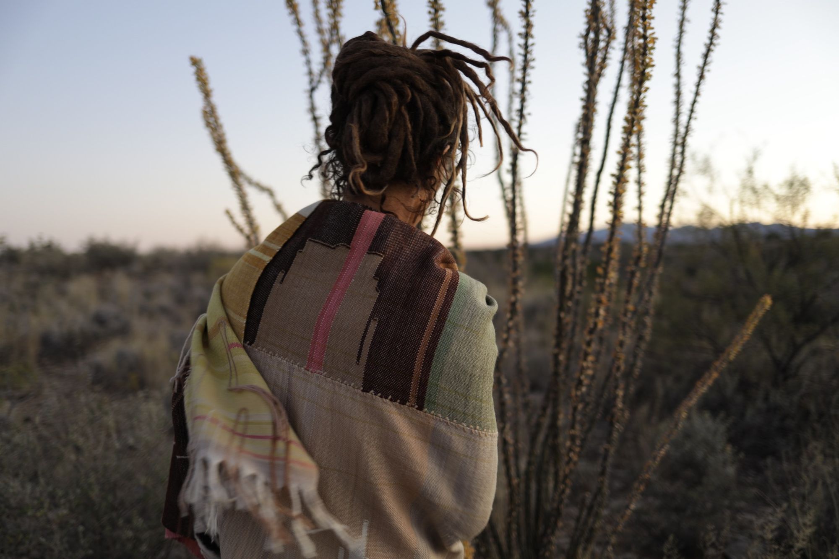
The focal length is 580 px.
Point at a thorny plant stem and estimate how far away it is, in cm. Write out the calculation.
Location: (683, 415)
Opposite edges: (605, 554), (767, 295)
Size in the image = √((767 − 605)² + (554 − 295)²) = 305 px
Physical size ≈ 75.0 cm
Depth = focal length × physical size ÷ size in the image = 580 × 75.0 ÷ 305 = 142.6 cm
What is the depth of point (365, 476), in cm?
84.5
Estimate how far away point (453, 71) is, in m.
0.955
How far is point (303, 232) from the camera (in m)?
0.931
